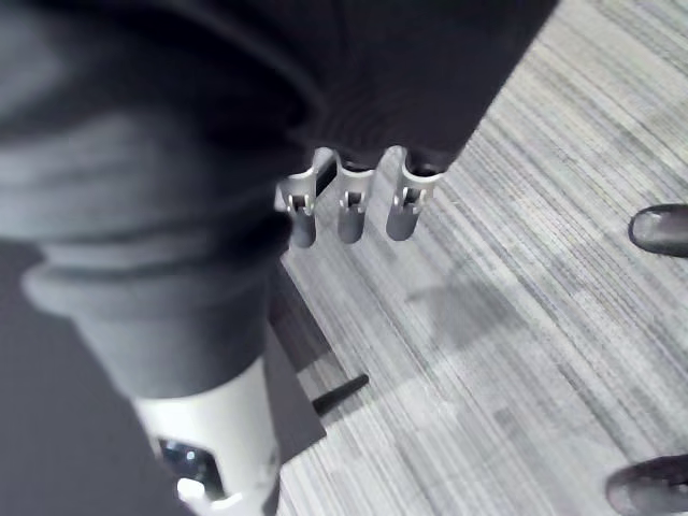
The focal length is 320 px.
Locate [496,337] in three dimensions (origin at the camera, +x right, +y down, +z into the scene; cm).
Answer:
(27.7, 11.7, 55.7)

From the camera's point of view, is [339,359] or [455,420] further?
[339,359]

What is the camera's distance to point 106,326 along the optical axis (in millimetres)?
56

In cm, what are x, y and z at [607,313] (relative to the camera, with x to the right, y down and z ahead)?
(40.5, 6.6, 47.8)

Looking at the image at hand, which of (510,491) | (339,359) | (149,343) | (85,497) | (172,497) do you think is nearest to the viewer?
(149,343)

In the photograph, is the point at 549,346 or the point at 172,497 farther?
the point at 549,346

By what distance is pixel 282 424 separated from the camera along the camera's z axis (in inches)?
16.89

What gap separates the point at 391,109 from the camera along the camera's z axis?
2.82 inches

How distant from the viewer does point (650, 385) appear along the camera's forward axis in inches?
17.67

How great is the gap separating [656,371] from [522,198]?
311mm

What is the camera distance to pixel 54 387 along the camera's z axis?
29.4 centimetres

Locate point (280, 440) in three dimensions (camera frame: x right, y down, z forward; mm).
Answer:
(-72, 223, 421)

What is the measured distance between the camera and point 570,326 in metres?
0.503

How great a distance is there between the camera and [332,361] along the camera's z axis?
74.0 cm

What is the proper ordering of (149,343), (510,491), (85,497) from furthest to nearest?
1. (510,491)
2. (85,497)
3. (149,343)

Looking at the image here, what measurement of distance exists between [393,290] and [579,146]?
1.266 ft

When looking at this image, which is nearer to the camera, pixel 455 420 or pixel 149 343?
pixel 149 343

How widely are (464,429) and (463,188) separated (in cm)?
43.6

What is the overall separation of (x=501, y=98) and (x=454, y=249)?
0.893 feet

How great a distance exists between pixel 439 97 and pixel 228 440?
0.301ft

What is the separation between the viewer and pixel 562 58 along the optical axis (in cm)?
51.3

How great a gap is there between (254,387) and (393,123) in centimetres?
7.0

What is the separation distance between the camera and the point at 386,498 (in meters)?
0.660
